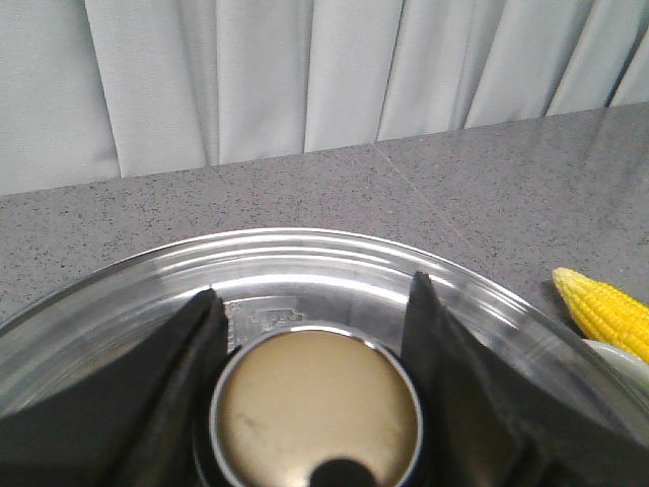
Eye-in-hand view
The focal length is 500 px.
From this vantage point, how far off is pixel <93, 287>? 0.185 metres or so.
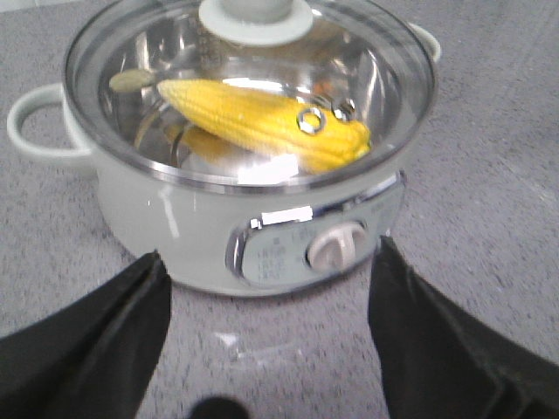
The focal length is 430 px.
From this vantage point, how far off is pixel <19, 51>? 0.503 metres or so.
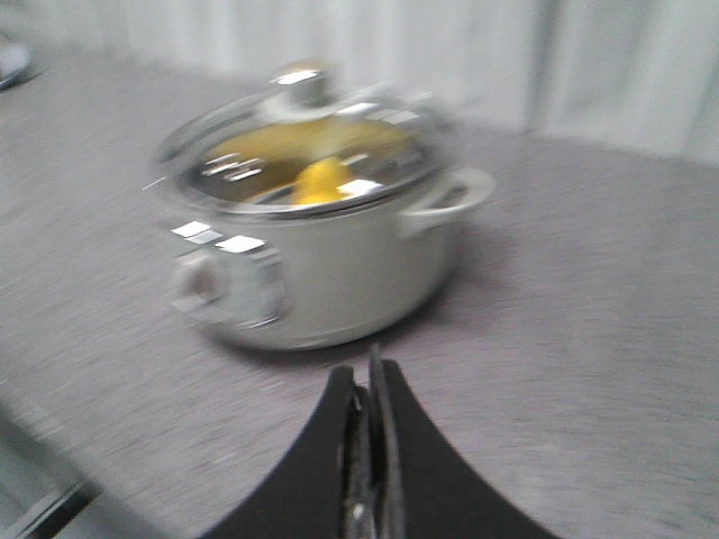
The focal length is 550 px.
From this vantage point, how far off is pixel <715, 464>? 0.348 metres or so.
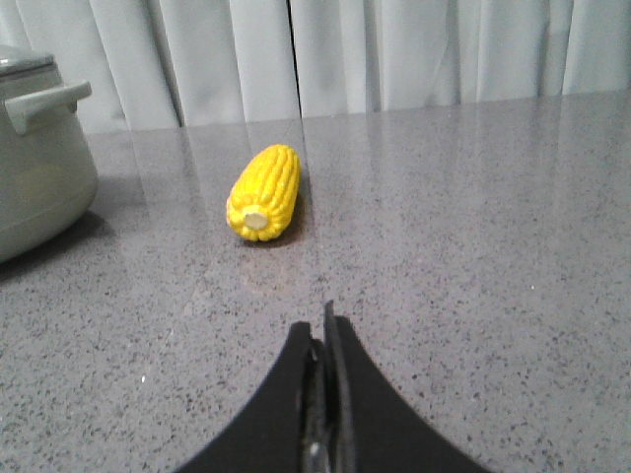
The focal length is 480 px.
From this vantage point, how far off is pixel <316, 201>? 0.442 metres or so.
